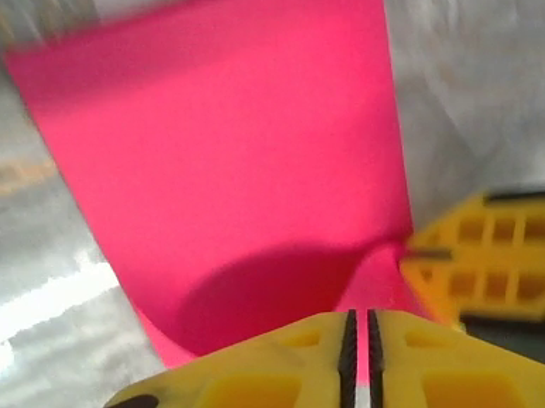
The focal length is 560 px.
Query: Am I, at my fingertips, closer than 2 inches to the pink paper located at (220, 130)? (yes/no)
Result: no
